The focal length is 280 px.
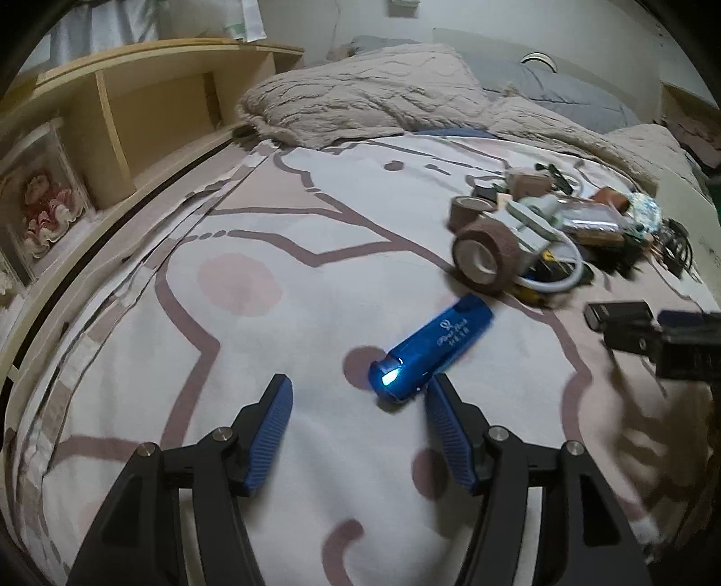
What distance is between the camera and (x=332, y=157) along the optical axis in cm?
32.8

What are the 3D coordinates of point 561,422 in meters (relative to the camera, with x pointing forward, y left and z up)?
(0.099, -0.098, -0.054)

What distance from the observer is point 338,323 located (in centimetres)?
14.3

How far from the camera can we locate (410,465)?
9.4cm

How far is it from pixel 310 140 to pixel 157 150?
54.5cm

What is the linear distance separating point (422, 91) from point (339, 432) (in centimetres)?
68.9

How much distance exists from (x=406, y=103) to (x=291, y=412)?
2.011ft

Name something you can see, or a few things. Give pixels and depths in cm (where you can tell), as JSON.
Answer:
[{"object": "bed sheet", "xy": [271, 361], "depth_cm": 12.5}, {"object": "wooden shelf", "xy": [135, 112]}, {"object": "blue case", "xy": [432, 347], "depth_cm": 12.3}]

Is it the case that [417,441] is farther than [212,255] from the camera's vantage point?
No

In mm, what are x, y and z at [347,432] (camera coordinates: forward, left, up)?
(105, 4, -50)

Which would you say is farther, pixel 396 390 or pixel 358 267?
pixel 358 267

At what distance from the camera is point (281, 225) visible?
0.20 m

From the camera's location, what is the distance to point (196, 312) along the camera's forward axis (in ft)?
0.46

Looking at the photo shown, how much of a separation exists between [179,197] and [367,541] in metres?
0.45

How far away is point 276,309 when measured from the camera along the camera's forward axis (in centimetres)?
14.6

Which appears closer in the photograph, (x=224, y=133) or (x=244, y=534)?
(x=244, y=534)

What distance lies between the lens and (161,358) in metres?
0.12

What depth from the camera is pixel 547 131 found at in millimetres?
395
